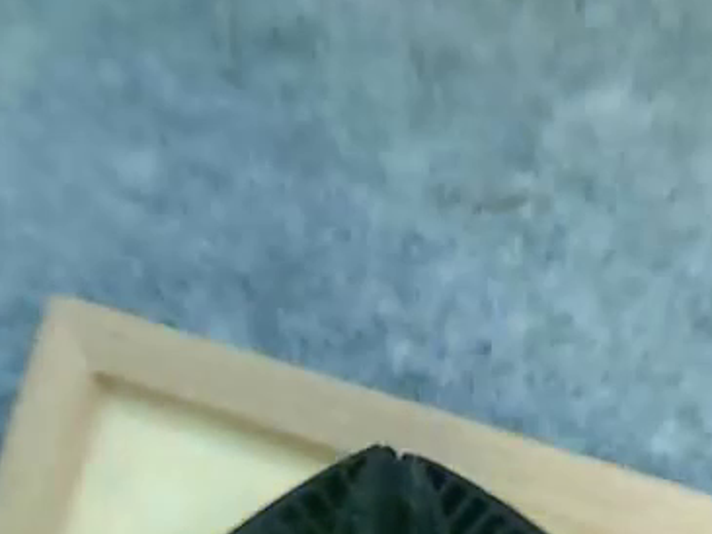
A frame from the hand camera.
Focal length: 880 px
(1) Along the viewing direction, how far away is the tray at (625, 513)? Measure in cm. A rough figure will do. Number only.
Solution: 12
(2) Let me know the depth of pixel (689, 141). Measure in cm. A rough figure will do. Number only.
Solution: 14
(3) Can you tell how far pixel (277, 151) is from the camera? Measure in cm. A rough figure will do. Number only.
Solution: 15
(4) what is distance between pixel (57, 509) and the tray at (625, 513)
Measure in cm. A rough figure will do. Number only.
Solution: 9
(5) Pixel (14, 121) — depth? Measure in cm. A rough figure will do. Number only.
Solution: 16
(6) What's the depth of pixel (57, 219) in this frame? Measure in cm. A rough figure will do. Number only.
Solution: 16
